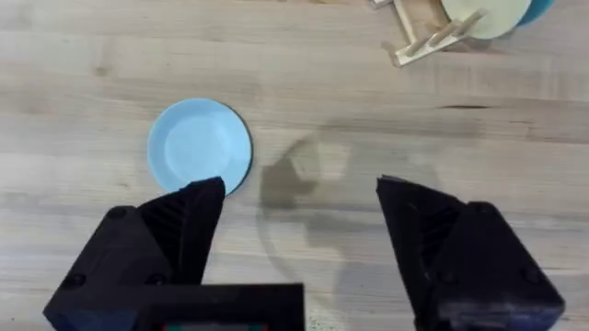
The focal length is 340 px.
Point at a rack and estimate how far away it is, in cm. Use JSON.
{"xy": [419, 41], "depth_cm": 35.0}
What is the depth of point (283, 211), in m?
0.377
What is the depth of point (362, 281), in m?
0.378
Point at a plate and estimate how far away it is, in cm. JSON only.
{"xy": [200, 148], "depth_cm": 37.3}
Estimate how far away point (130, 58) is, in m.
0.375
